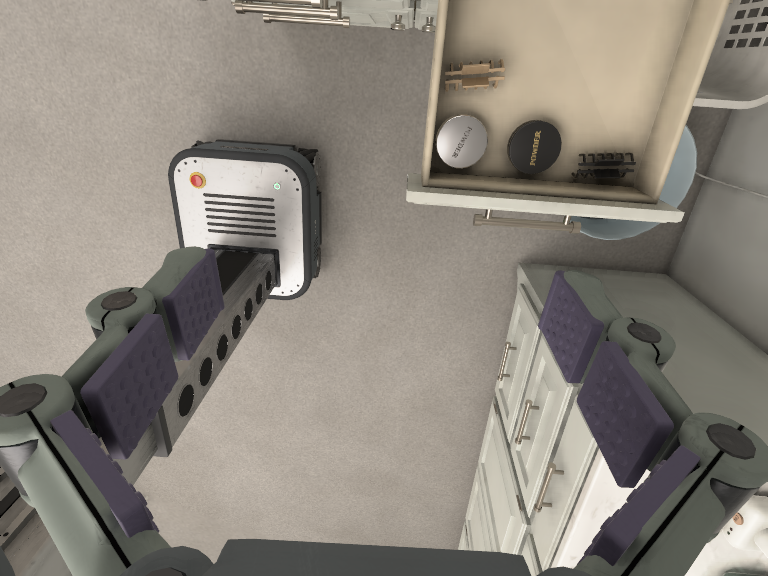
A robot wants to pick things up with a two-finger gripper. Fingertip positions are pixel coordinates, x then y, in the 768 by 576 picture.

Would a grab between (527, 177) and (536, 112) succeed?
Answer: No

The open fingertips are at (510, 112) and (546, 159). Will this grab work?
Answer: No

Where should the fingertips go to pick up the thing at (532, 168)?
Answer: [[500, 145], [564, 136]]

